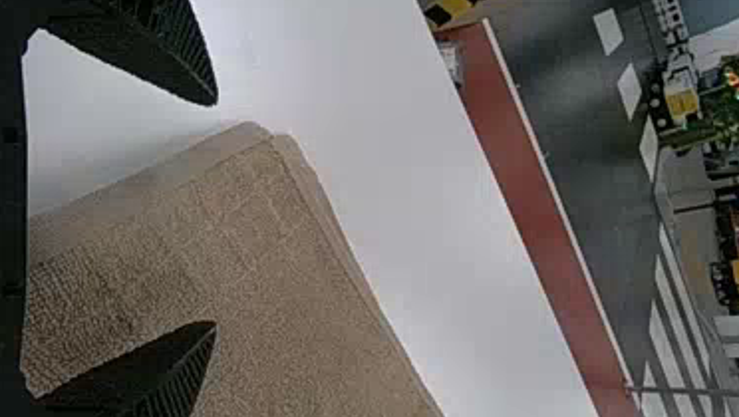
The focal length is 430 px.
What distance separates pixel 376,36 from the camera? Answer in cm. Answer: 37.6cm
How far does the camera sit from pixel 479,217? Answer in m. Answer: 0.433m
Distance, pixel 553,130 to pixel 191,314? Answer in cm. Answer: 339.9cm
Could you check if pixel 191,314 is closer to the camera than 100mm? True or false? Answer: False
